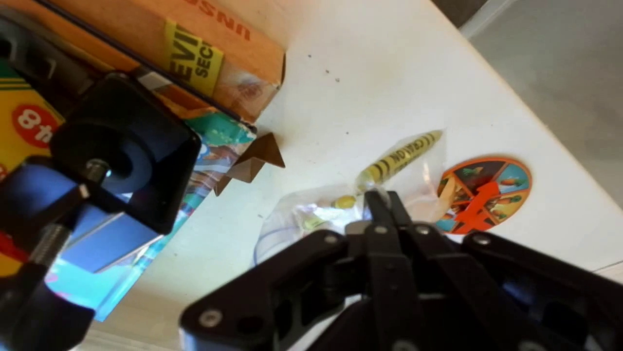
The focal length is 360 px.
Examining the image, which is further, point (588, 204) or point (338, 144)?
point (588, 204)

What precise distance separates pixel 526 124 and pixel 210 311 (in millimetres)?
275

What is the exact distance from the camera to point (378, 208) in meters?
0.147

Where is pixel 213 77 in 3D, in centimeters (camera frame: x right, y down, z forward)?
(-5.2, -5.1, 18.6)

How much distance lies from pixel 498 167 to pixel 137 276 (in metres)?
0.306

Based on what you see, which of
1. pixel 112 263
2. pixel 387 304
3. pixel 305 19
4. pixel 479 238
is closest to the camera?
pixel 387 304

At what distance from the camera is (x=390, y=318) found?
0.077 meters

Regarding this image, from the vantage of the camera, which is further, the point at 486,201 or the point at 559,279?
the point at 486,201

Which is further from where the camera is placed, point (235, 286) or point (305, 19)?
point (305, 19)

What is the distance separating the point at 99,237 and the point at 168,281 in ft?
0.936

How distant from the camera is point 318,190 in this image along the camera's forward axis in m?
0.311

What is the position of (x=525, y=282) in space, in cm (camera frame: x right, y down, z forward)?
(6.3, 3.2, 10.6)

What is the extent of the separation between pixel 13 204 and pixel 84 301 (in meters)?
0.219

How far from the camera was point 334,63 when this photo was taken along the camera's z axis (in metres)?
0.237

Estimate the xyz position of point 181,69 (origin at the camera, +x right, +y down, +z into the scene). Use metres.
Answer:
(-0.068, -0.055, 0.182)

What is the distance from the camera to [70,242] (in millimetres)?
138

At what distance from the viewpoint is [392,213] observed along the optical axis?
5.63 inches

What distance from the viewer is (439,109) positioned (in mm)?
262

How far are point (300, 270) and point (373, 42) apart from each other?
0.173m

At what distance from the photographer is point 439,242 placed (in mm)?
120

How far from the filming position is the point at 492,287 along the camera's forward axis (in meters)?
0.090

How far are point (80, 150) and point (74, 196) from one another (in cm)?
3.5

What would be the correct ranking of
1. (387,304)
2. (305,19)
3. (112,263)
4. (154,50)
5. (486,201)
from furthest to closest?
(486,201) → (305,19) → (154,50) → (112,263) → (387,304)
